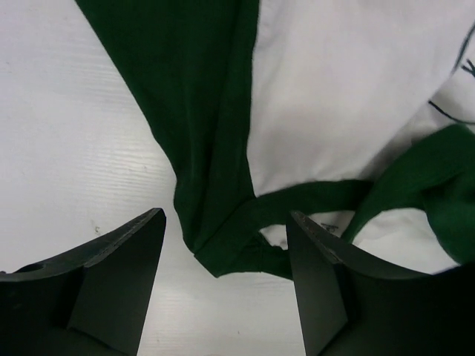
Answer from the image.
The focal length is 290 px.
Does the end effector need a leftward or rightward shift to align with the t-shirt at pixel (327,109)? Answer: right
